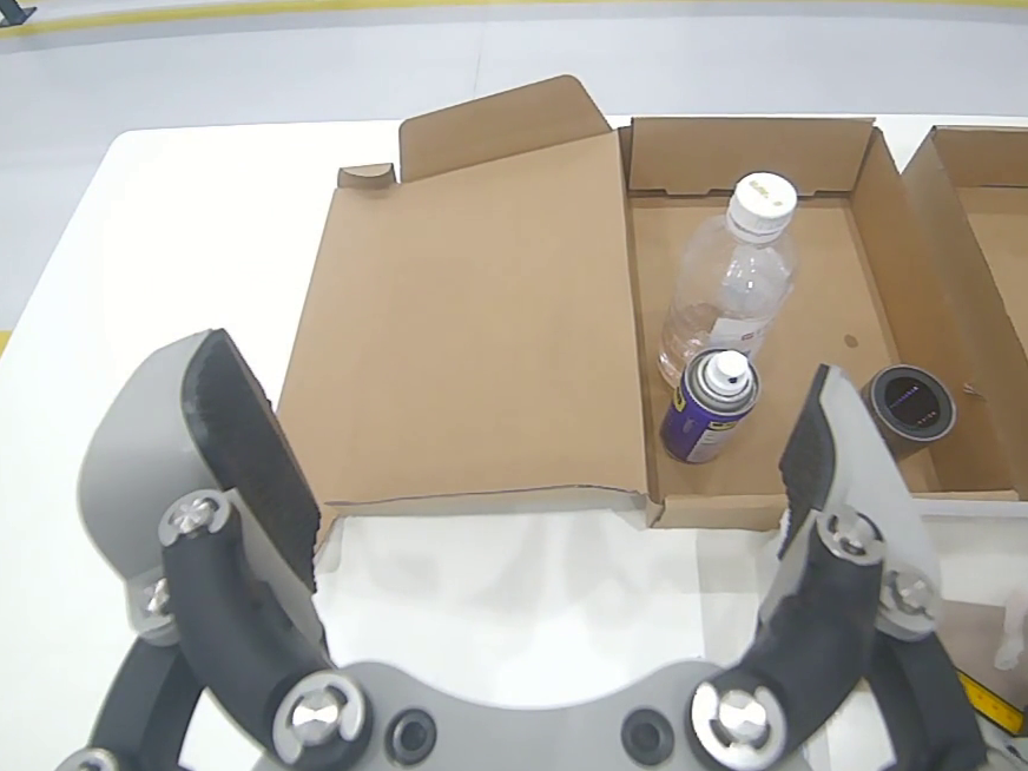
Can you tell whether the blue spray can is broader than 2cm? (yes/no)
yes
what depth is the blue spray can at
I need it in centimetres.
32
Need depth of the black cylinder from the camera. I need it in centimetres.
35
